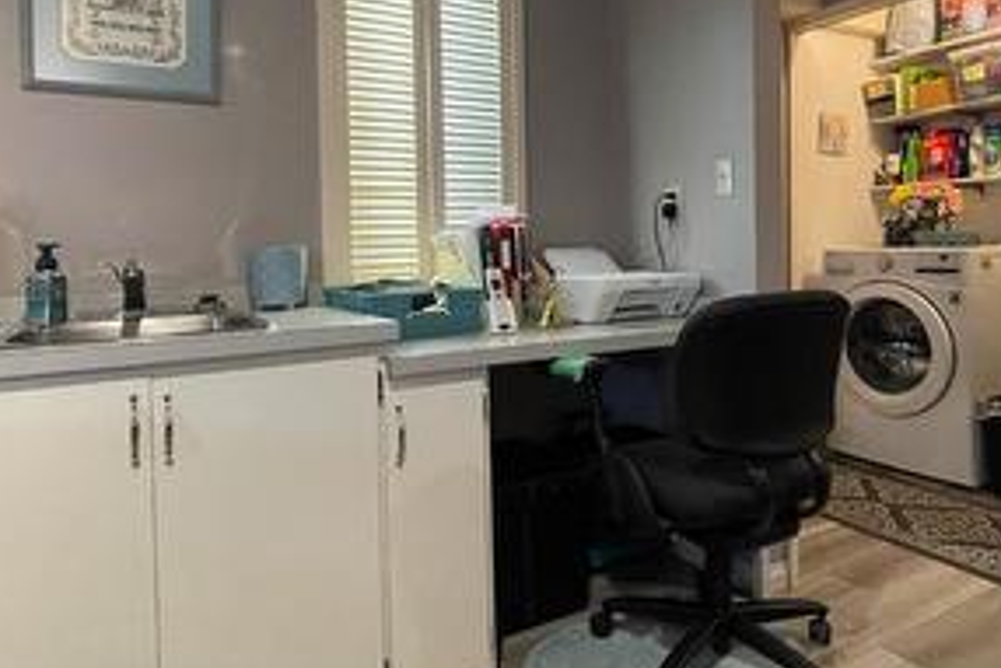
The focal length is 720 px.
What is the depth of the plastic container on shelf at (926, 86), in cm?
339.1
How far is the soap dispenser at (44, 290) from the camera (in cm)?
158.7
